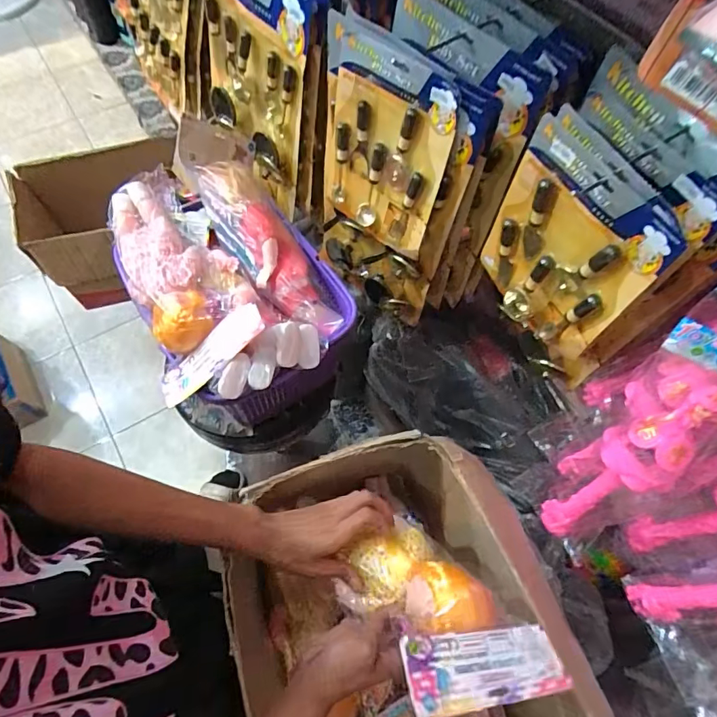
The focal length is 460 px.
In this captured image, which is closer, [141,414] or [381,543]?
[381,543]

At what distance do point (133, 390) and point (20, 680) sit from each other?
161.2 cm

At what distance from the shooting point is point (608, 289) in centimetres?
53.0

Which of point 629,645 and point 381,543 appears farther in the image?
point 629,645

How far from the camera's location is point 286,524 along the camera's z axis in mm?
548

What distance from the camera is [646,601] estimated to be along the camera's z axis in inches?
24.15

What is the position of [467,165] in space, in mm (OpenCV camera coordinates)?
(149, -264, 633)

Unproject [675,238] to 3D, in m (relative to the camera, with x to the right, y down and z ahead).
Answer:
(0.300, -0.113, 0.438)

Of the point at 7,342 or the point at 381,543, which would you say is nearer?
the point at 381,543

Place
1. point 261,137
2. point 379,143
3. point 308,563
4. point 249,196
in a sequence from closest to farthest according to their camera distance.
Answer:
point 308,563, point 379,143, point 249,196, point 261,137

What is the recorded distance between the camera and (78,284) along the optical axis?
50.65 inches

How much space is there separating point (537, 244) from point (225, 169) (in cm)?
53.3

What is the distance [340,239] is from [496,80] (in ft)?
1.385

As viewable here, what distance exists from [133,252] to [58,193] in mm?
848

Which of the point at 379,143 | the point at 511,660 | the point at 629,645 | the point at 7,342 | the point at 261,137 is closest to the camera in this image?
the point at 511,660

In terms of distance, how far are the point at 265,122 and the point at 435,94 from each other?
0.422 meters

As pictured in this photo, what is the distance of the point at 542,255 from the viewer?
1.979 feet

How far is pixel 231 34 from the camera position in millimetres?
842

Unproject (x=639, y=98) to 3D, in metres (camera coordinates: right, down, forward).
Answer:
(0.324, -0.300, 0.533)

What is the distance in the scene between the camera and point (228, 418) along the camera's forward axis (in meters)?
0.897

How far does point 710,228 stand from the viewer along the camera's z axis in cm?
47.2

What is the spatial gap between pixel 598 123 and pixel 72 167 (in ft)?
4.502

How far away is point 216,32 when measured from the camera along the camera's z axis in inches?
34.27
